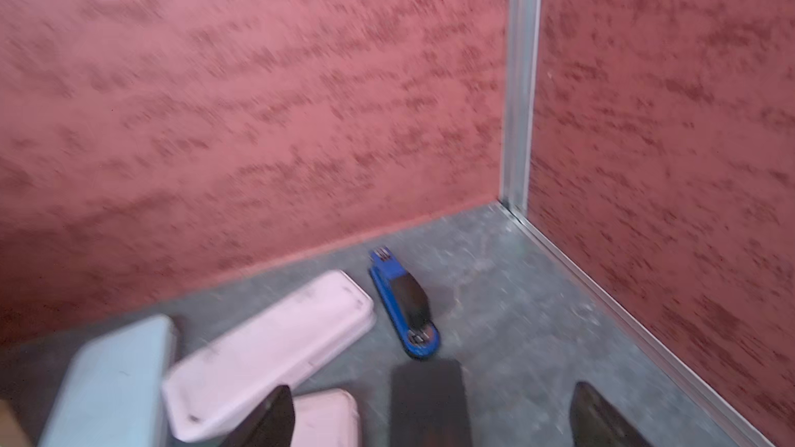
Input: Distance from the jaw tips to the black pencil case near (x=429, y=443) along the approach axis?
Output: 106mm
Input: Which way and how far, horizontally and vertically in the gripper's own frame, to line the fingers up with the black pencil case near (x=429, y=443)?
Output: 1mm right, 189mm down
